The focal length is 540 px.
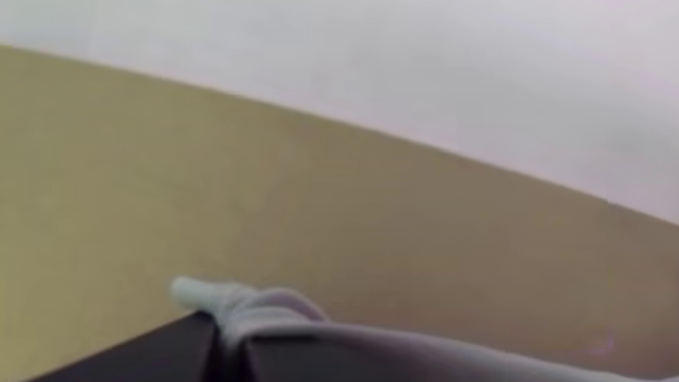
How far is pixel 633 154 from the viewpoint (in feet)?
2.282

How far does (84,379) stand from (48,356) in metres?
0.241

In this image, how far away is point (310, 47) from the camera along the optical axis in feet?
1.618

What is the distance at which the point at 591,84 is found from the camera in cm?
59.3

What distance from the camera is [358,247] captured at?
0.422 m

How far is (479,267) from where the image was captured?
1.547ft

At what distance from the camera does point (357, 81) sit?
1.738 ft

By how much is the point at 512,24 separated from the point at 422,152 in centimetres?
16.7

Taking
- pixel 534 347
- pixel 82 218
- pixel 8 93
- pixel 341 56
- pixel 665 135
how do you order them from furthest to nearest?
pixel 665 135 > pixel 341 56 > pixel 534 347 > pixel 8 93 > pixel 82 218

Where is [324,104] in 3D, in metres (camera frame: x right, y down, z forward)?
(-0.014, -0.087, 0.540)

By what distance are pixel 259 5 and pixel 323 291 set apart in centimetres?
25.5

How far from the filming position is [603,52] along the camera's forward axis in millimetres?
564

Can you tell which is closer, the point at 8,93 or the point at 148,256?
the point at 148,256

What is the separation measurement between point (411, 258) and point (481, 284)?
0.072 metres

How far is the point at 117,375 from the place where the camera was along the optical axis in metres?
0.059

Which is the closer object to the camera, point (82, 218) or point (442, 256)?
point (82, 218)

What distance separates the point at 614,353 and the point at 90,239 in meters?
0.486

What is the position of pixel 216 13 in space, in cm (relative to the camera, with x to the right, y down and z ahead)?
(-10.6, -15.9, 45.0)

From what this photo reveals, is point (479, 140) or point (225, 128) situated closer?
point (225, 128)

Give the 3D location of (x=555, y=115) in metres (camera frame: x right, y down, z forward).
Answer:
(0.267, -0.088, 0.613)

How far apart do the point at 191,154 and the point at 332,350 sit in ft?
1.173

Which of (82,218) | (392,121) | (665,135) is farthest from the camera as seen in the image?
(665,135)

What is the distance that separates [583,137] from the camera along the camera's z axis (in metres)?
0.649
